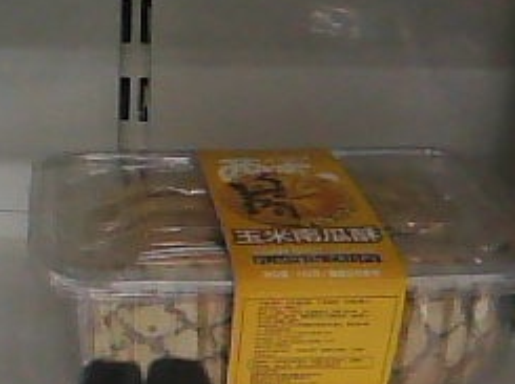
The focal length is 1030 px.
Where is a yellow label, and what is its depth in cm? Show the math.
Pixel: (284, 275)
Edges: (233, 294), (406, 274)
Size in pixels = sqrt((406 - 233)^2 + (294 - 274)^2) = 174 px
True size: about 7.4 cm
Distance = focal length * true size / size in pixels = 1030 * 7.4 / 174 = 43.8 cm
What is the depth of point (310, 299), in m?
0.434
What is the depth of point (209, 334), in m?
0.448
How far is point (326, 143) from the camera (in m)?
0.641
